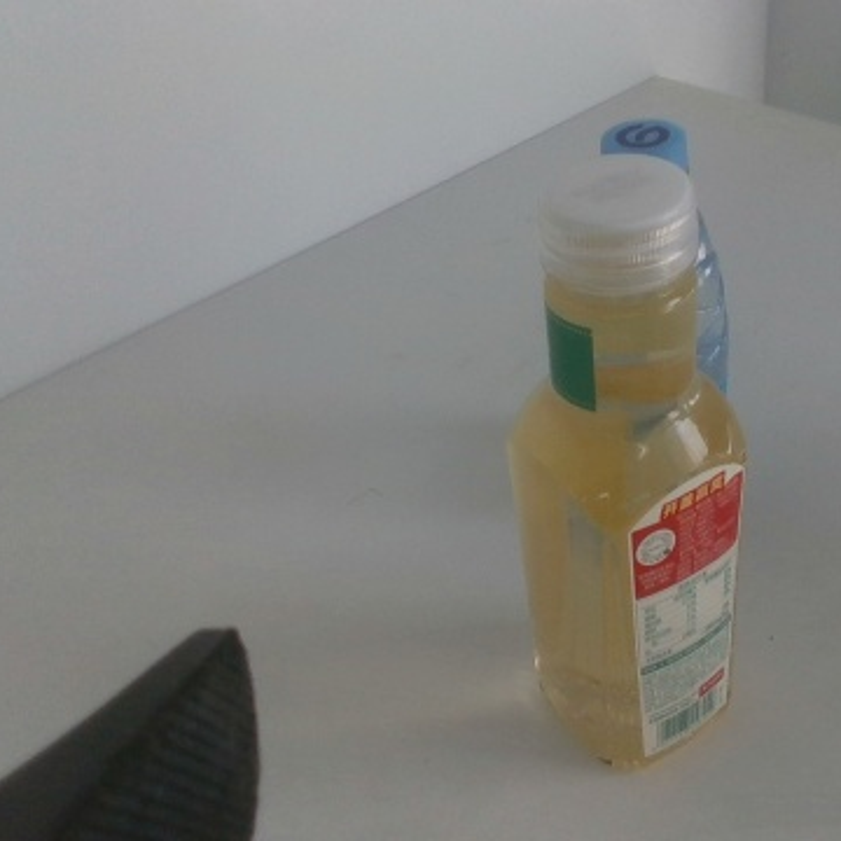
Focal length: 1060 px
What's the bottle at (x=627, y=440)'s width? Round it. Answer: 7 cm wide.
